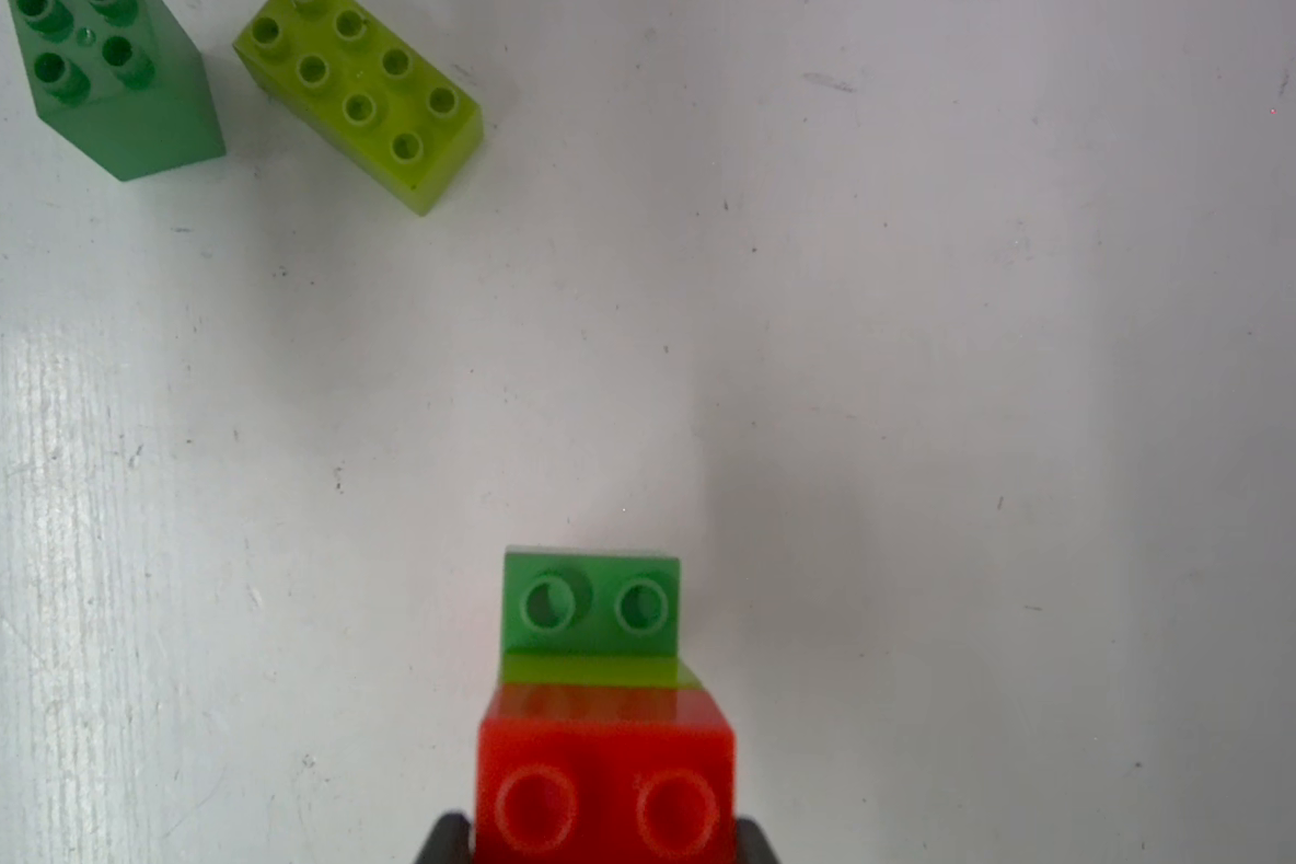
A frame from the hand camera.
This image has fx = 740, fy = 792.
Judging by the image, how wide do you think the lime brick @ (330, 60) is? I'd put it at 0.033 m.
